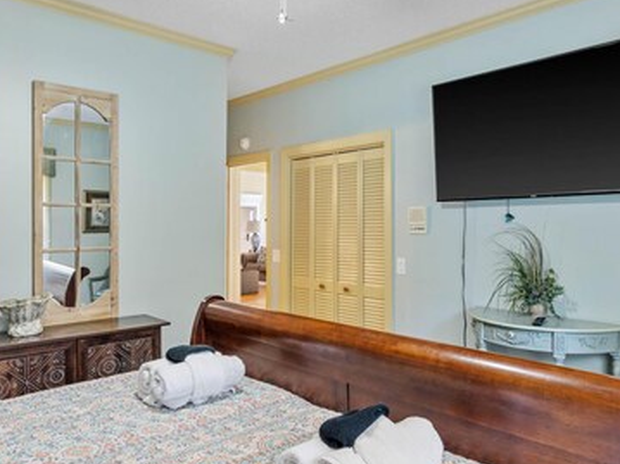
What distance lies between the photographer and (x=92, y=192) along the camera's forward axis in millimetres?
3326

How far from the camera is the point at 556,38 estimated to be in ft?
9.55

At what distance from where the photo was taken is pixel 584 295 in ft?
9.16

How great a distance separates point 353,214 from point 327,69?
1204 millimetres

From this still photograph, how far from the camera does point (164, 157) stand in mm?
3628

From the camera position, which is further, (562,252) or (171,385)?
(562,252)

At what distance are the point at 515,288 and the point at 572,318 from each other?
0.34 metres

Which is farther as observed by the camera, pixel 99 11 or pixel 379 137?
pixel 379 137

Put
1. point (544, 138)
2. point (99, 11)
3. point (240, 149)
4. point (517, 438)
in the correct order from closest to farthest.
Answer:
point (517, 438), point (544, 138), point (99, 11), point (240, 149)

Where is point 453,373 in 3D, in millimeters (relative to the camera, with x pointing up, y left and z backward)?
(-437, -448, -1637)

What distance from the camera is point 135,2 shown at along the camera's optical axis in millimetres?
3143

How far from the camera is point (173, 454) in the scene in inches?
62.0

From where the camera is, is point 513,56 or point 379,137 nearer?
point 513,56

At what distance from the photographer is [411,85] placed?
3.69 metres

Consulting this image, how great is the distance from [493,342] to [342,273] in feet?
5.33

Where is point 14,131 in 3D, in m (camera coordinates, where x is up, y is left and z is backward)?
(0.56, 1.63, -3.06)

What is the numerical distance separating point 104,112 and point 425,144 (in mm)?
2079

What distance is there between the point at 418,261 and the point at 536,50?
1.53 m

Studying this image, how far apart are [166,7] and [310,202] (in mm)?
1927

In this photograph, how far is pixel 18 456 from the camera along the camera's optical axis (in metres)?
1.56

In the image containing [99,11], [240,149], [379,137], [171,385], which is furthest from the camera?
[240,149]

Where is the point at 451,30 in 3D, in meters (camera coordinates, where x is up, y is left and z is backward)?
(1.32, -0.93, -3.37)

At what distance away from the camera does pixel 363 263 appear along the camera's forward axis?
4068mm
